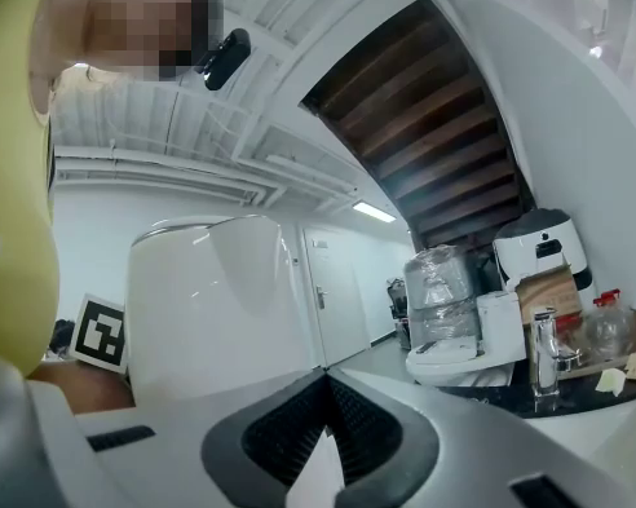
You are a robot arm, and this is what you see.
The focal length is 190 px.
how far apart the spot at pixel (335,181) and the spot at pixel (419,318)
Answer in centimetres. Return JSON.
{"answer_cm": 191.4}
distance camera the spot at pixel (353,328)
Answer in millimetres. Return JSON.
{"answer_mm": 3045}
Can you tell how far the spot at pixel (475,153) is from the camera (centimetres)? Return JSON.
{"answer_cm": 138.9}
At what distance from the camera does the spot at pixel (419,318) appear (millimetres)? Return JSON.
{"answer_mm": 1389}
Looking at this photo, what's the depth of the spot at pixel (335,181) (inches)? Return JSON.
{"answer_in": 98.1}
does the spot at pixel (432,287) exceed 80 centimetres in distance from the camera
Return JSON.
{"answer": true}
